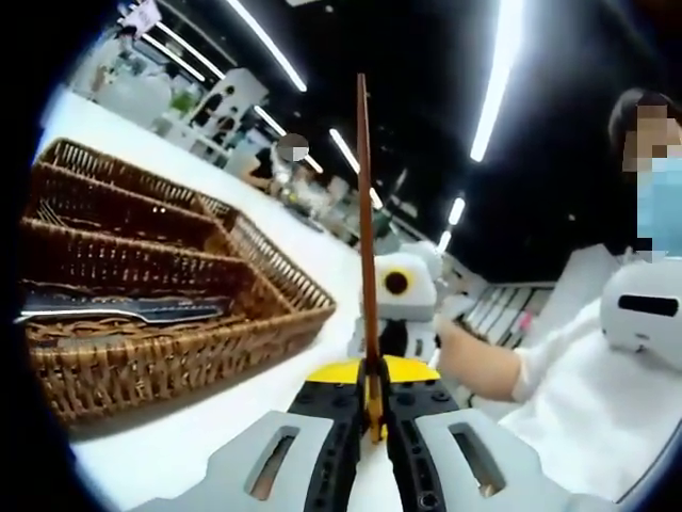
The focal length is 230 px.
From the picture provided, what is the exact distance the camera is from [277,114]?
338.1 cm

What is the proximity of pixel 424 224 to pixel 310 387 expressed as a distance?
4.831m

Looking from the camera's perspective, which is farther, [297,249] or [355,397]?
[297,249]

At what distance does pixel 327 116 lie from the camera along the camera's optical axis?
11.777 ft

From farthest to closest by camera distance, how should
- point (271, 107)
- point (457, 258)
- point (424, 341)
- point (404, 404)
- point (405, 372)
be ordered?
point (457, 258) → point (271, 107) → point (424, 341) → point (405, 372) → point (404, 404)

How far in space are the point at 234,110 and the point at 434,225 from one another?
4.522 metres

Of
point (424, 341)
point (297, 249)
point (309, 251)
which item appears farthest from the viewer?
point (309, 251)

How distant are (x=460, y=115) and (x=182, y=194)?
112.28 inches

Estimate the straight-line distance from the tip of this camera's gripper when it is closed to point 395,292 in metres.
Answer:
0.094

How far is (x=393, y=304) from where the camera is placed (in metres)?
0.211

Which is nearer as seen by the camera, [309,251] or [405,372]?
[405,372]

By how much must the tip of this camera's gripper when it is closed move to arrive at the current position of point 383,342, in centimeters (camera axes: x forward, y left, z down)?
(7.5, -2.2, 2.4)

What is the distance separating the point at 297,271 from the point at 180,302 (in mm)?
176

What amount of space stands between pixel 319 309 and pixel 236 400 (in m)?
0.123

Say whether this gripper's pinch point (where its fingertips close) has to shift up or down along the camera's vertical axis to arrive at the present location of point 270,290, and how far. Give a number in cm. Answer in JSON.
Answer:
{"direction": "up", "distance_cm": 2.4}

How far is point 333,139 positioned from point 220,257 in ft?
14.351

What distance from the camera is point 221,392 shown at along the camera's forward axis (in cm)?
10.9

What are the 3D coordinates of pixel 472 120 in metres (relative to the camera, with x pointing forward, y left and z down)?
(2.010, -1.289, -1.654)

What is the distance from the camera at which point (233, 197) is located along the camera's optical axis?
0.622m

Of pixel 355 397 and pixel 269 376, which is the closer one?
pixel 355 397

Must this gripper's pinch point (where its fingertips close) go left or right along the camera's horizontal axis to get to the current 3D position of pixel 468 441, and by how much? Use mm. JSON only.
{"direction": "right", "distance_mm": 33}

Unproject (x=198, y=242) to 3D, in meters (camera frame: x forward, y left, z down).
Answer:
(0.218, 0.196, -0.023)

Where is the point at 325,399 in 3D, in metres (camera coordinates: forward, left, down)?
(0.068, 0.013, 0.048)

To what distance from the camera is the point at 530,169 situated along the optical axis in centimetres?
190.7

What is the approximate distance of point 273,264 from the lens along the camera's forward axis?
1.012 ft

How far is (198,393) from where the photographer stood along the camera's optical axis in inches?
3.70

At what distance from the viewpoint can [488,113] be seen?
158.4 cm
